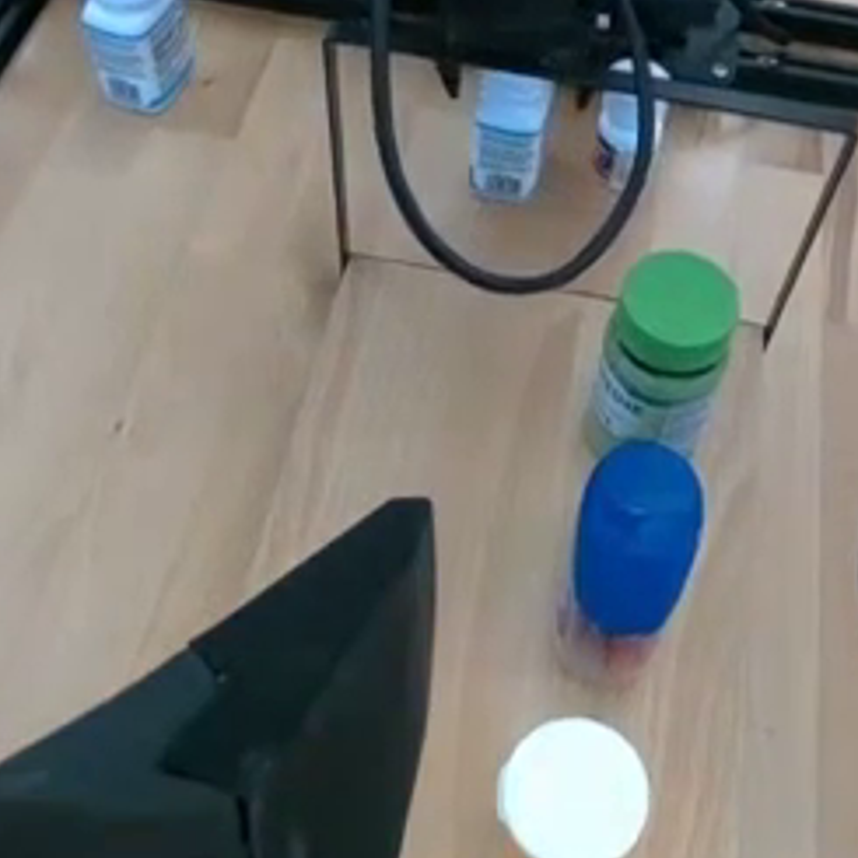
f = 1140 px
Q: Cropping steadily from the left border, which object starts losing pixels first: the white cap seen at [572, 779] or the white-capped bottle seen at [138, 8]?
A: the white-capped bottle
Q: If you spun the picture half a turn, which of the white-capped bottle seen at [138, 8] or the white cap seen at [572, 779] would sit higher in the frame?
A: the white cap
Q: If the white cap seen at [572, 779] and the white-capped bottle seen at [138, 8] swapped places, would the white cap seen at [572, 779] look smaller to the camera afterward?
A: yes
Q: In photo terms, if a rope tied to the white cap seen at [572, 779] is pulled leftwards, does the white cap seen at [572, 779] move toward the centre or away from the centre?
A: toward the centre
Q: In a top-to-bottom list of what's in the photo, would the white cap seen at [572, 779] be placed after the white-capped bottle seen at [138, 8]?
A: yes
